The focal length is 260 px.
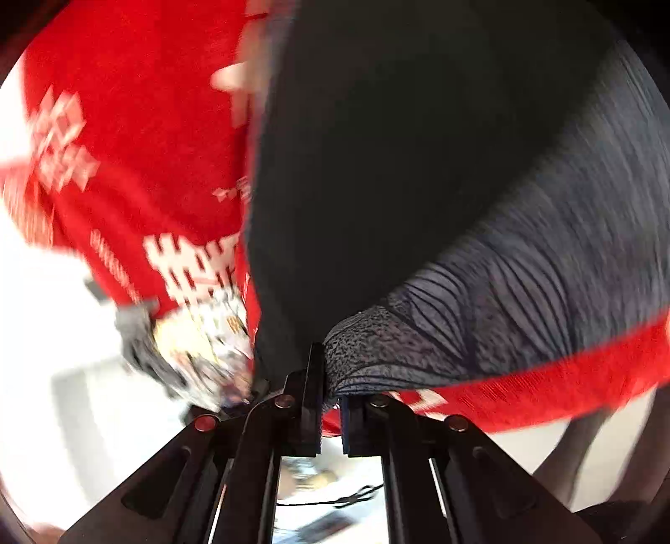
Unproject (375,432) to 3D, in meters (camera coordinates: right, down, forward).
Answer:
(0.015, 0.046, 0.071)

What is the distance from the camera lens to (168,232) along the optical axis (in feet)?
1.894

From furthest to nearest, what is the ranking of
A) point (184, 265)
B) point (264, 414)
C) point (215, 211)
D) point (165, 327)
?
1. point (165, 327)
2. point (184, 265)
3. point (215, 211)
4. point (264, 414)

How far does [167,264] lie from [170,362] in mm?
426

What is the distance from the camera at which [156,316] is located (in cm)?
88.1

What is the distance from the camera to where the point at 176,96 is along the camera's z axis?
280mm

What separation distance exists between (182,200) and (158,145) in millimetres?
154

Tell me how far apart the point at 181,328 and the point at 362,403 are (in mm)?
958

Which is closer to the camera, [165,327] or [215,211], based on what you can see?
[215,211]

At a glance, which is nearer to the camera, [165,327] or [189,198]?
[189,198]

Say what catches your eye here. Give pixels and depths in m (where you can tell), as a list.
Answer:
- dark pants (377, 168)
- grey waistband (481, 327)
- red cloth (146, 147): 0.346 m

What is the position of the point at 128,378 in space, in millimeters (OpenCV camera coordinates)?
(-1815, 848, 1692)

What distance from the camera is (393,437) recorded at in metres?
0.062

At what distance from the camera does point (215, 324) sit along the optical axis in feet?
2.587

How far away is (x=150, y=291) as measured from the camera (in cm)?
77.2

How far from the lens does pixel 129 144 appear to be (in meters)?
0.327

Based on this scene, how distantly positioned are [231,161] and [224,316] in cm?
51.1

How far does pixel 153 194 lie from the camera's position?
0.448m
